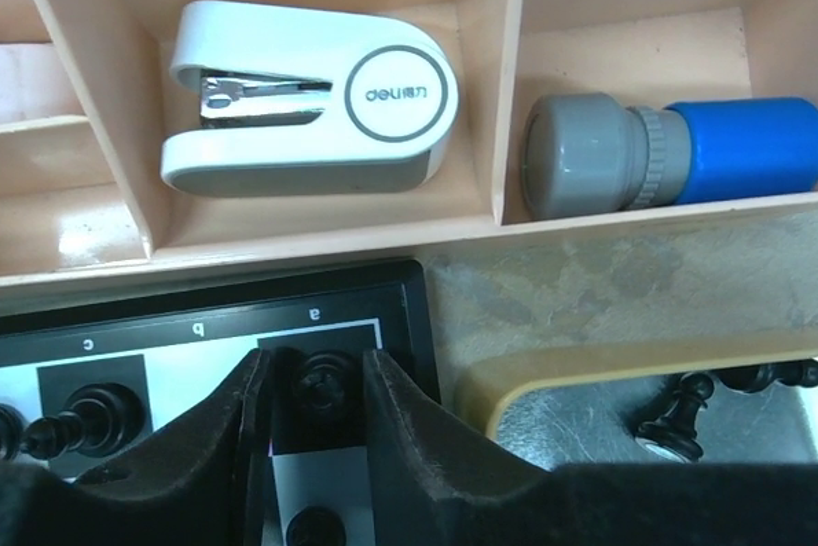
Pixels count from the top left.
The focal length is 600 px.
The real-world width of the black pawn at (99,421) is close to 1.7 centimeters.
The camera is separated from the black pawn at (99,421) by 15.3 centimeters.
The distance between the lens and the stapler at (326,87) is 12.5 centimeters.
